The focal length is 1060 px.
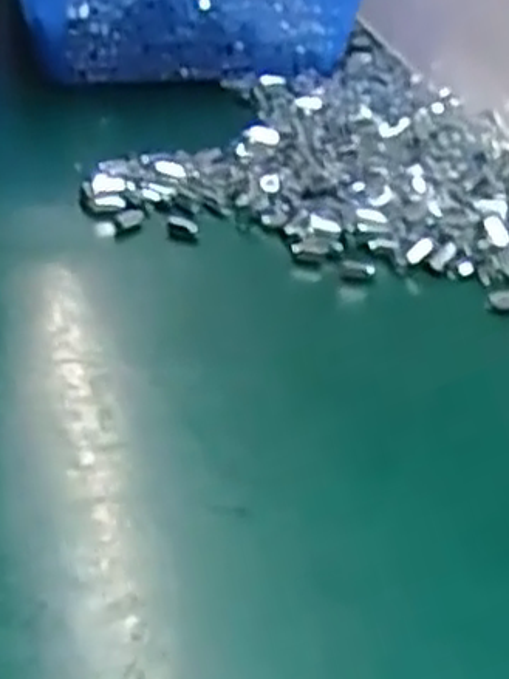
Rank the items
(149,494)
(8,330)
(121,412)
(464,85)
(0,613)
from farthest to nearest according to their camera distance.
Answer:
(464,85)
(8,330)
(121,412)
(149,494)
(0,613)

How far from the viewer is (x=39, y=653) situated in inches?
17.17

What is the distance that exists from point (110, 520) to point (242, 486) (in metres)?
0.071

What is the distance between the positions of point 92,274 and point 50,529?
0.791 feet

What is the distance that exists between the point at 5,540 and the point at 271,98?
56.4cm

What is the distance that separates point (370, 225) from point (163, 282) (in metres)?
0.151

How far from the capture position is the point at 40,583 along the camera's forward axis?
18.24 inches

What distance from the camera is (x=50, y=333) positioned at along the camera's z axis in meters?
0.625

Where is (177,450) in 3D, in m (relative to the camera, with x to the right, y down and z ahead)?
(-0.040, 0.057, 0.543)

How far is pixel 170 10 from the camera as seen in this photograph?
0.901 m

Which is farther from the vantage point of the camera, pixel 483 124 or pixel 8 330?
pixel 483 124

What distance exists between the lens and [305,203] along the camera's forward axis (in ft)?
2.528

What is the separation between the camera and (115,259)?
0.715 meters

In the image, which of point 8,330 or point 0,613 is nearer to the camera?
point 0,613

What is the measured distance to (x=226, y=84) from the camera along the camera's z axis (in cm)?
96.7

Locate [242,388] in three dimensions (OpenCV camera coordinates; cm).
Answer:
(-0.7, 2.8, 60.1)

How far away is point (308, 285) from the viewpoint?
701 mm

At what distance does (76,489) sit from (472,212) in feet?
1.203

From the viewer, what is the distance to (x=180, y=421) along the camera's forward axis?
1.855 feet

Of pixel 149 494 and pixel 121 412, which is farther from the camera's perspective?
pixel 121 412

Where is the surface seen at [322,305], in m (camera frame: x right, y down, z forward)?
(0.043, -0.022, 0.685)

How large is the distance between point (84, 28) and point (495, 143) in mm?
356

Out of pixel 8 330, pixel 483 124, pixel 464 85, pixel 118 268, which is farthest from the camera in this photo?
pixel 464 85
